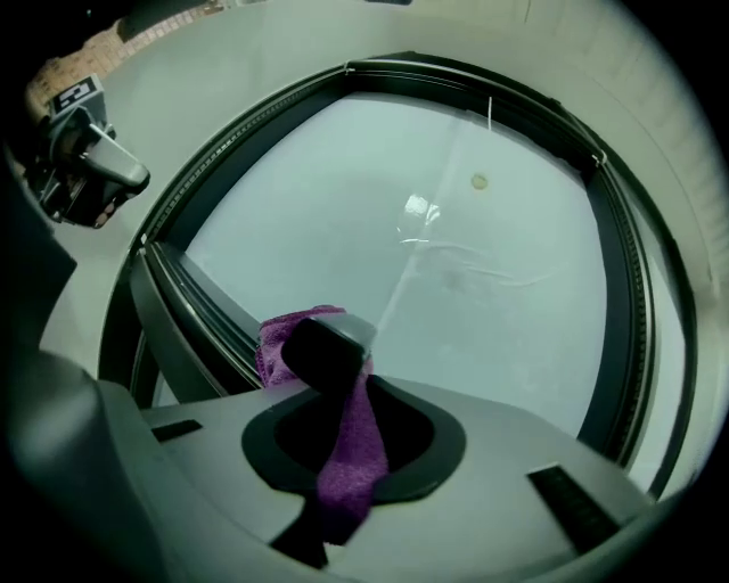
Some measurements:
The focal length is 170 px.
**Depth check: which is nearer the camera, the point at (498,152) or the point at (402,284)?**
the point at (402,284)

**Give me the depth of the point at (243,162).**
27.1 cm

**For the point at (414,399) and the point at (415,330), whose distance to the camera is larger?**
the point at (415,330)

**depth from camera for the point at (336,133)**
30.5 cm

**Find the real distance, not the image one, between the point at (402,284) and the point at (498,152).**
39.0 cm

